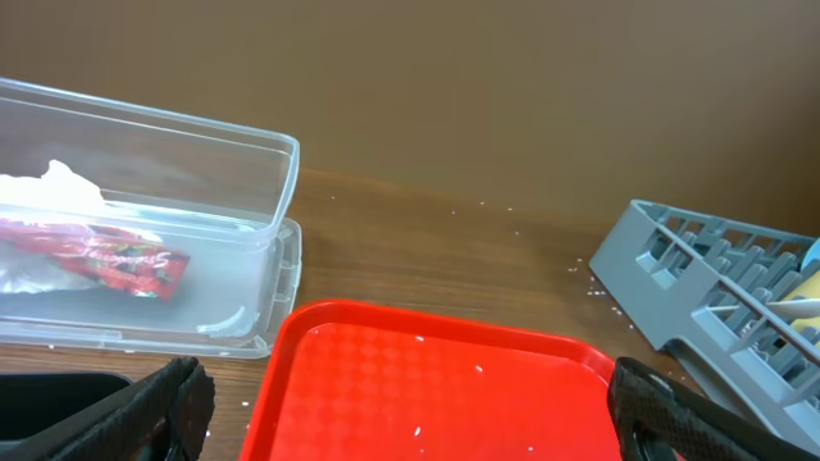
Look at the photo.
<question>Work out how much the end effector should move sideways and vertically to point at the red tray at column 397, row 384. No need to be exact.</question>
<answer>Left: 9mm; down: 163mm</answer>
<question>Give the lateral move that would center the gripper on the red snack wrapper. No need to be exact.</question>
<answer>Left: 218mm</answer>
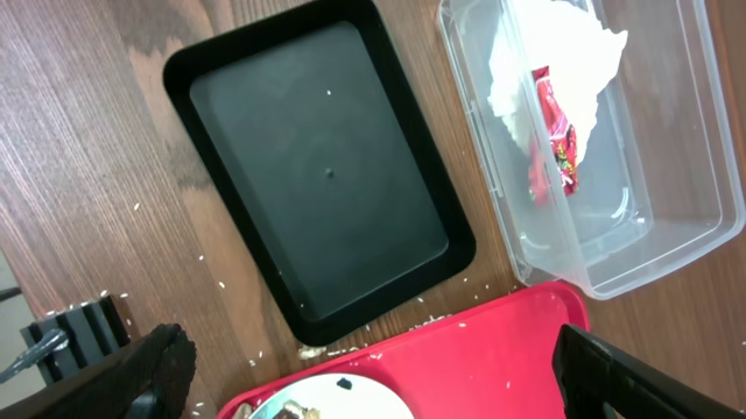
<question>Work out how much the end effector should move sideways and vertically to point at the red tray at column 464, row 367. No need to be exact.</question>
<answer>Right: 97mm; down: 254mm</answer>
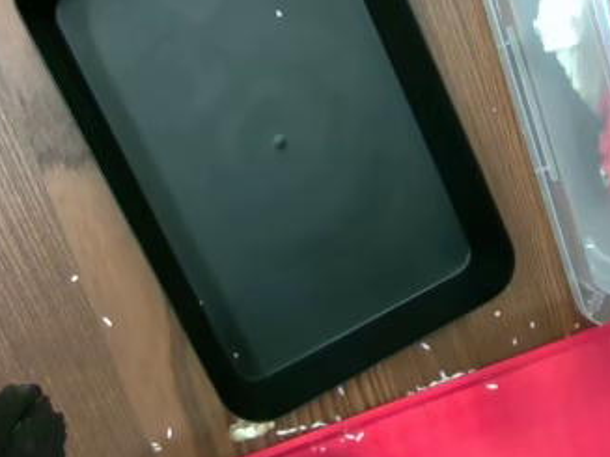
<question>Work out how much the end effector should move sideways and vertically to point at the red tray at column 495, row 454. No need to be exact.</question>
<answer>Right: 97mm; down: 254mm</answer>
